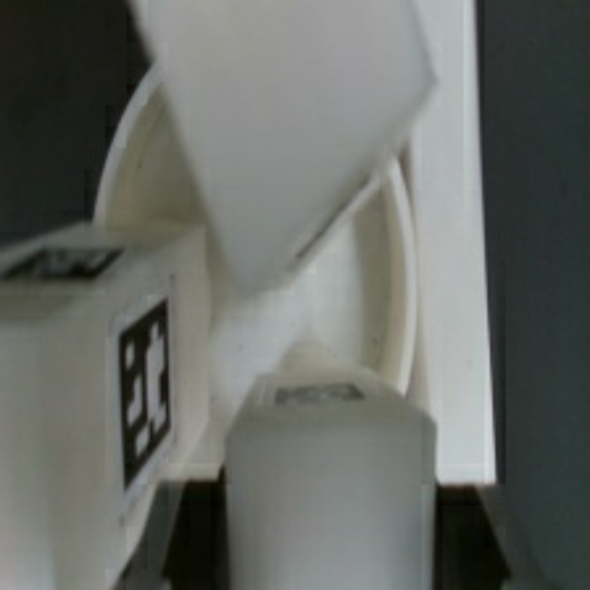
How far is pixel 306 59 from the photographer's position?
6.2cm

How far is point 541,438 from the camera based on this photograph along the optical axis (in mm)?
171

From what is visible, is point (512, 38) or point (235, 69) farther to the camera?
point (512, 38)

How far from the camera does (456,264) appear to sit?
0.130m

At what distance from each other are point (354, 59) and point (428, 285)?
0.078m

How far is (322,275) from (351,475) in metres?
0.086

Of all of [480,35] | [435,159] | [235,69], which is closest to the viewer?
[235,69]

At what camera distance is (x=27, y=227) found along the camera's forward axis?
0.154 metres

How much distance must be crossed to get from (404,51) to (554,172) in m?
0.125

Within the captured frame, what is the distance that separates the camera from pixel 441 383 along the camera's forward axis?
13.5cm

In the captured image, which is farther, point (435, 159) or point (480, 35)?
point (480, 35)

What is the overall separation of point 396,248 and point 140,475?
3.43 inches

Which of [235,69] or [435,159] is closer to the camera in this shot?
[235,69]

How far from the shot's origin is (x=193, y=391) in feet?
0.417

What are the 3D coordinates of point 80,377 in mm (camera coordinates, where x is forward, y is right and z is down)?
(78, -41, 9)

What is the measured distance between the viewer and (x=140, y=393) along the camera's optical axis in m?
0.098

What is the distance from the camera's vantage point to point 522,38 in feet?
0.495

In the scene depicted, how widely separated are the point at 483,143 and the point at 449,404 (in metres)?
0.058

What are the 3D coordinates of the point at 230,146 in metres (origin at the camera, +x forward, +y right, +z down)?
(0.063, -0.010, -0.012)

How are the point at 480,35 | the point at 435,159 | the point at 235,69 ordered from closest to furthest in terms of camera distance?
the point at 235,69, the point at 435,159, the point at 480,35

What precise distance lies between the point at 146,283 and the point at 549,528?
0.172m

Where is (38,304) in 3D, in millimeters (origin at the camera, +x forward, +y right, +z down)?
(75, -47, 1)

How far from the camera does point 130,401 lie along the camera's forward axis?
0.094 m
